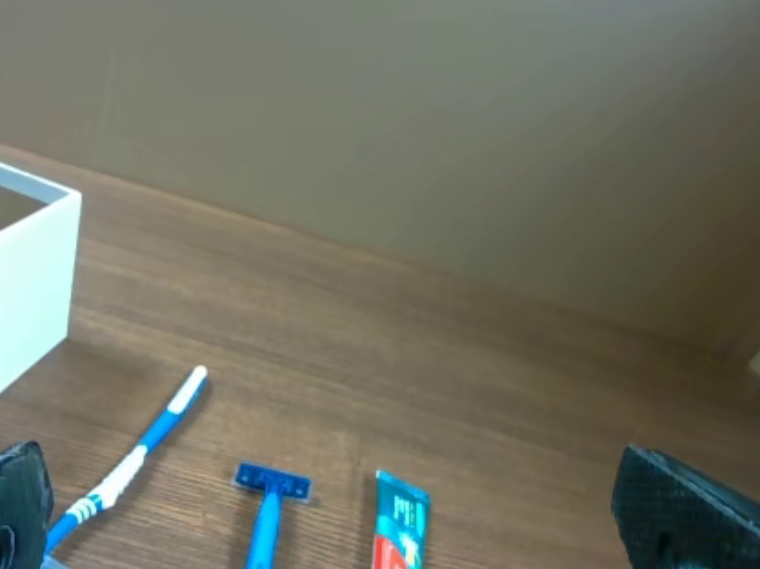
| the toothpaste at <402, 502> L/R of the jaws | right |
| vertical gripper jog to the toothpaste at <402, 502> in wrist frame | down by 189 millimetres |
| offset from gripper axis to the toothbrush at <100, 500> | left by 115 millimetres, then down by 144 millimetres |
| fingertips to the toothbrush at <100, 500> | 224 millimetres |
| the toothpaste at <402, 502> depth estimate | 326 millimetres |
